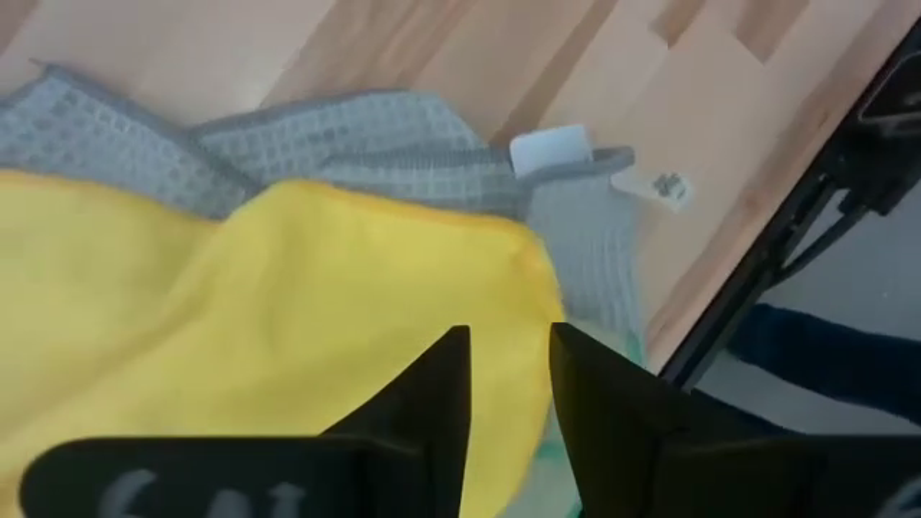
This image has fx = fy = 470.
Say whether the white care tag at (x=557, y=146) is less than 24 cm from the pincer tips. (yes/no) Yes.
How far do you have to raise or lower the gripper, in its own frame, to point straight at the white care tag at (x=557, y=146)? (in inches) up: 1.3
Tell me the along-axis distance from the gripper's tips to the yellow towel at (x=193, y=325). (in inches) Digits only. 1.4
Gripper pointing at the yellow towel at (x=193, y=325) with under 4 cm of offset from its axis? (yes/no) No.
